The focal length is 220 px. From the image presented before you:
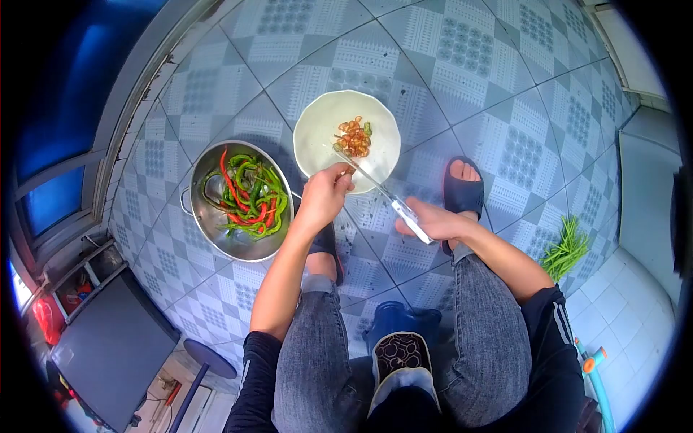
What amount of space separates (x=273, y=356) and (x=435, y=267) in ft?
1.496

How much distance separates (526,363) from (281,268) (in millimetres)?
354

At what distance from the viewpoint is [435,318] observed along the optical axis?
0.594 meters

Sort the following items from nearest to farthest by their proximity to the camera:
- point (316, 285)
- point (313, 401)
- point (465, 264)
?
point (313, 401) → point (465, 264) → point (316, 285)

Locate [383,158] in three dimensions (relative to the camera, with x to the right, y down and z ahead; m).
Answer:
(0.065, -0.127, 0.420)

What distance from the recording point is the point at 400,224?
334 mm

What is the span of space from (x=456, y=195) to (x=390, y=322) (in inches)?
15.83

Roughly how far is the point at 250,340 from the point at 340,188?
29.2 centimetres

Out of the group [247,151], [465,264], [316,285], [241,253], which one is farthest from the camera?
[241,253]

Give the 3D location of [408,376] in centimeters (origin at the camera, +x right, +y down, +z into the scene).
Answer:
(10.3, 27.3, 31.6)

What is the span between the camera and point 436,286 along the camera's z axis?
58.6 cm

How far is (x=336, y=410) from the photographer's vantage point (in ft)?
0.618

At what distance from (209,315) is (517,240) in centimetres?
119.1

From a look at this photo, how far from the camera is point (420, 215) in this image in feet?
1.158

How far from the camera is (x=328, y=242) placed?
513mm

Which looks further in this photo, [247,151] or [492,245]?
[247,151]

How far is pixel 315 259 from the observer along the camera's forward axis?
511mm

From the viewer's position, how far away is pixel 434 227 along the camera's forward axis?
1.055 ft

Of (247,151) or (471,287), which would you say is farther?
(247,151)

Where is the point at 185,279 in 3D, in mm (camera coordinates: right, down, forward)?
(-672, 230, 702)

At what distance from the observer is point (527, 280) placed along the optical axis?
9.70 inches

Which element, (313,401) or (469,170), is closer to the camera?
(313,401)

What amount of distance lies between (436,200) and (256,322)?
1.478ft
